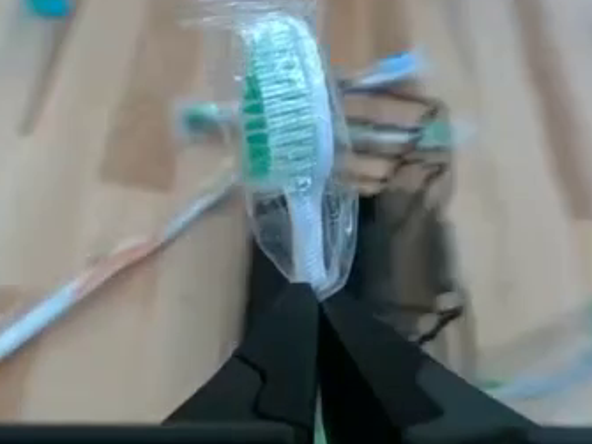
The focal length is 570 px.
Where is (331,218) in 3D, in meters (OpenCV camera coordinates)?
(0.008, -0.001, 0.128)

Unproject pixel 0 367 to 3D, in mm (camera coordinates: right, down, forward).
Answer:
(-143, 70, 268)

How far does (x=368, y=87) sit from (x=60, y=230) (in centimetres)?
23.9

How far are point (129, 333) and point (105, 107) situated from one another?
155mm

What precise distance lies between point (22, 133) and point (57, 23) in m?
0.101

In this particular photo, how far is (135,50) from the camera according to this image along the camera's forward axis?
395mm

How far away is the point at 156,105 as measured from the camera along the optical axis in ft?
1.225

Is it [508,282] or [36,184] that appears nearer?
[36,184]

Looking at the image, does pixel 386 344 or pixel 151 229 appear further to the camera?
pixel 151 229

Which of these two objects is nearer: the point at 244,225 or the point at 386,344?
the point at 386,344

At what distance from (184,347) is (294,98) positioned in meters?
0.199

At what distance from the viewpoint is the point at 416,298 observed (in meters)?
0.337

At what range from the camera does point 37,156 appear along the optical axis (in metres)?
0.333

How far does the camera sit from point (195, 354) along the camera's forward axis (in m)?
0.294

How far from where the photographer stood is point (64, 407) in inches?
10.48

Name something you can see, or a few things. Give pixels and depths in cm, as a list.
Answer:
- wrapped green toothbrush (288, 137): 12.6 cm

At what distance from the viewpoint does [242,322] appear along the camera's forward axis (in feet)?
1.012

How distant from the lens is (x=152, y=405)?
10.87 inches
